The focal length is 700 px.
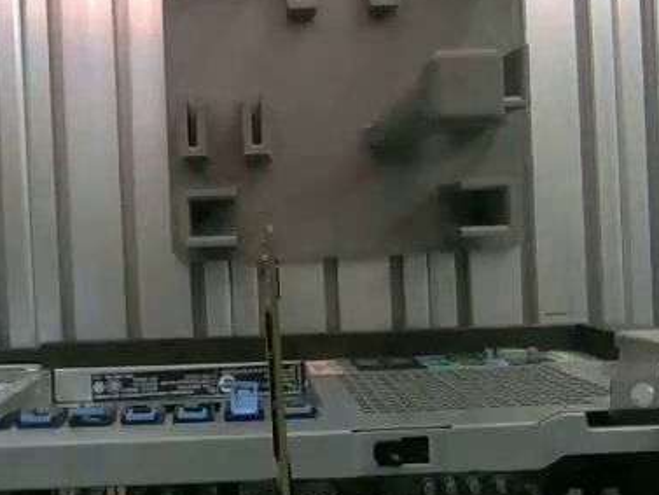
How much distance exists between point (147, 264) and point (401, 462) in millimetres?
213

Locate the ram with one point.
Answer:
[275,380]

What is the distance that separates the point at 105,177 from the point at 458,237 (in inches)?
8.12

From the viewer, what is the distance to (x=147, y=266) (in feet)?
1.327

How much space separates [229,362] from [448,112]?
0.647ft

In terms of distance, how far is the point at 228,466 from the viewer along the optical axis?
244 millimetres

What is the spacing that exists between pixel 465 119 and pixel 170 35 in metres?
0.203

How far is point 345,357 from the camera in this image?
0.403 meters

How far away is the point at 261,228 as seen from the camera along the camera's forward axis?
0.406 m

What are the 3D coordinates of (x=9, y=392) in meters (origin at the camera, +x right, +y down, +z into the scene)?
(-0.155, 0.071, 0.319)

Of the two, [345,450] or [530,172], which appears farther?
[530,172]

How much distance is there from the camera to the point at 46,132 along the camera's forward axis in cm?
39.7

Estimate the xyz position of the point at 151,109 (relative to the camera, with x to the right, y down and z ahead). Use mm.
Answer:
(-106, -82, 405)

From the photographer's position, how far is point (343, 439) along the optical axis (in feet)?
0.817

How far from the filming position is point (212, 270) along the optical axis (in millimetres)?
409

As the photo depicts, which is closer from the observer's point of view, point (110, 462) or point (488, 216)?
point (110, 462)

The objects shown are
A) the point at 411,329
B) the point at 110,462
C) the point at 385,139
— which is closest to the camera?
the point at 110,462

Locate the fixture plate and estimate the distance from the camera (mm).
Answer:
(350, 83), 413 mm

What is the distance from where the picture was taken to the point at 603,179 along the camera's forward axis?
1.440 ft
